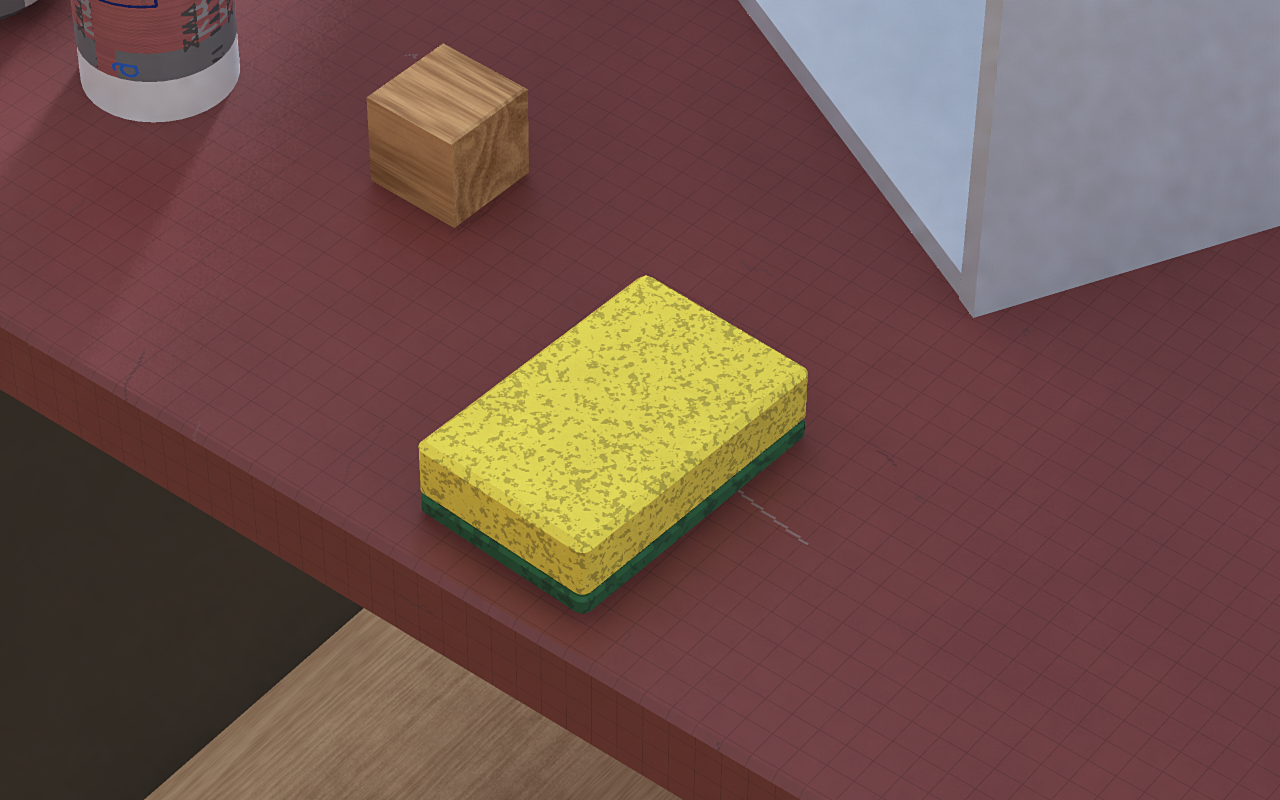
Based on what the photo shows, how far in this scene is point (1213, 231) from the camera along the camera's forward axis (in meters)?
1.04

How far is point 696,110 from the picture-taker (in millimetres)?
1082

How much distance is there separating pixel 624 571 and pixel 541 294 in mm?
113

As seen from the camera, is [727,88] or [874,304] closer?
[874,304]

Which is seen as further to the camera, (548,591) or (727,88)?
(727,88)

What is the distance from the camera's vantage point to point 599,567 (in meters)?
0.93

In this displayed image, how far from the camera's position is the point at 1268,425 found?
98.9cm

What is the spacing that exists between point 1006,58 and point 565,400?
14.4 centimetres

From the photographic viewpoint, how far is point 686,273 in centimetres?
103.1

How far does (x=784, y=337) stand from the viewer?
3.320 ft

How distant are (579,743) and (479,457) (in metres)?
1.22

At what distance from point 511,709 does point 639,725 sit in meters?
1.25

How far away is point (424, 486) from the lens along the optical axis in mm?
954

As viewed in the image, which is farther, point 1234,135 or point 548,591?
point 1234,135

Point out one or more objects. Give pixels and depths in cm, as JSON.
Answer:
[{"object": "sponge", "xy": [612, 442], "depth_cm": 94.6}]

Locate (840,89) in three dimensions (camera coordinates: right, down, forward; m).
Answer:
(0.058, -0.090, 1.076)

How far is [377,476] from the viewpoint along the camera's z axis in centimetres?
97.2

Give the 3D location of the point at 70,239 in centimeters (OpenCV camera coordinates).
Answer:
(-15.9, -4.5, 103.9)
